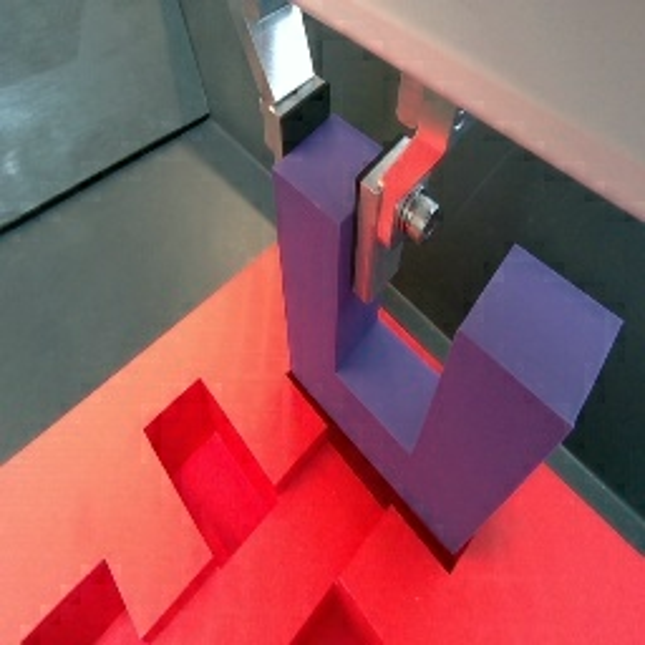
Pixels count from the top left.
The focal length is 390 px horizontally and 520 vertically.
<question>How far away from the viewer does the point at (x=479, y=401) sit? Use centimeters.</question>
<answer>Maybe 11.4 cm.</answer>
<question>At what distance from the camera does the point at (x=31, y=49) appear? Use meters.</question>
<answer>I'd say 0.355 m.</answer>
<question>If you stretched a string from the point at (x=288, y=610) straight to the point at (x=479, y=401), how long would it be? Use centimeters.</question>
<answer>Best guess: 10.7 cm.</answer>
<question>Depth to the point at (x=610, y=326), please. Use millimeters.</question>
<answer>Looks like 105 mm.</answer>
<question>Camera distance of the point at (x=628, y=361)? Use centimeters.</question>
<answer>Somewhere near 21.1 cm.</answer>
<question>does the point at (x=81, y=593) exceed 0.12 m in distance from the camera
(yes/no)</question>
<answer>Yes.</answer>
